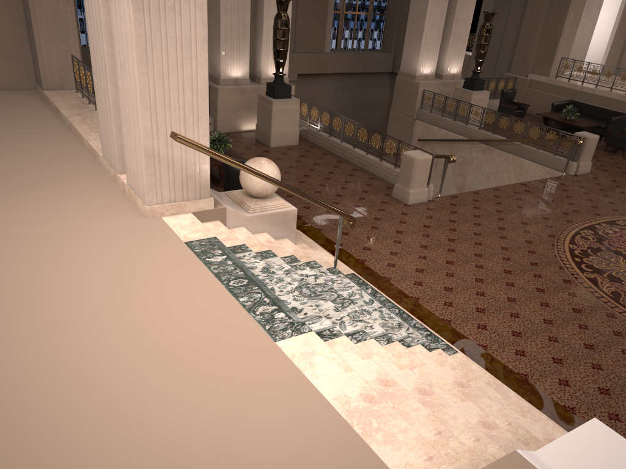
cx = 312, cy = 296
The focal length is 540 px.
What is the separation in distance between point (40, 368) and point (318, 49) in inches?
764

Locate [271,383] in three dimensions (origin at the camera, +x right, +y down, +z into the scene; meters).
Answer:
(-0.27, 0.57, 3.53)

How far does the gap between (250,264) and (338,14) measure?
61.4 feet

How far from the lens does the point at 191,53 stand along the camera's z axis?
505cm

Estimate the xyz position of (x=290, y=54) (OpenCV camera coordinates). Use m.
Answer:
(-0.82, -8.68, 19.28)

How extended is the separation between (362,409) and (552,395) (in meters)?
2.70

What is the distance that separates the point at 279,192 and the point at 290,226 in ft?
9.25

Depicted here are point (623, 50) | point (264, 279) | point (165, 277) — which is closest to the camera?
point (165, 277)

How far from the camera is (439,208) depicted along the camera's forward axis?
923cm

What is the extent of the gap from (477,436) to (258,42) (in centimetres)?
1108

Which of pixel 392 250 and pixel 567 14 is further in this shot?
pixel 567 14

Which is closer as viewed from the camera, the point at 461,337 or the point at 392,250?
the point at 461,337

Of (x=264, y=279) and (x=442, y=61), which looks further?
(x=442, y=61)

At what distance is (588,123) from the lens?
47.2ft

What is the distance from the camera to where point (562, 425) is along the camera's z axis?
4828 mm

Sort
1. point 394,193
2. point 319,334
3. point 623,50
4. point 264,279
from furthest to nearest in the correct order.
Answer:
1. point 623,50
2. point 394,193
3. point 264,279
4. point 319,334

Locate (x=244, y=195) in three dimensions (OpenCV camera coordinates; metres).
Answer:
(-0.85, -1.25, 6.65)

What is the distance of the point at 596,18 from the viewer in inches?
803

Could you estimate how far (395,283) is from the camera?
6.84m

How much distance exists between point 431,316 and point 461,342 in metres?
0.54

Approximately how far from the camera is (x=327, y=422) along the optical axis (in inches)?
129

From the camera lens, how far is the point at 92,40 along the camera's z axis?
233 inches

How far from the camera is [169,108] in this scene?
518 centimetres
